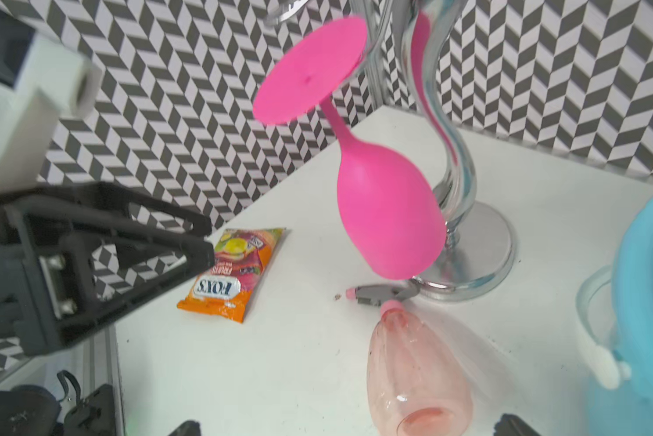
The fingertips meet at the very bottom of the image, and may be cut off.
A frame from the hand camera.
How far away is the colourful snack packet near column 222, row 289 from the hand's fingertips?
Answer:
387 mm
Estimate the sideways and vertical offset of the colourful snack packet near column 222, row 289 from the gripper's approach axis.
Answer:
168 mm to the left / 152 mm down
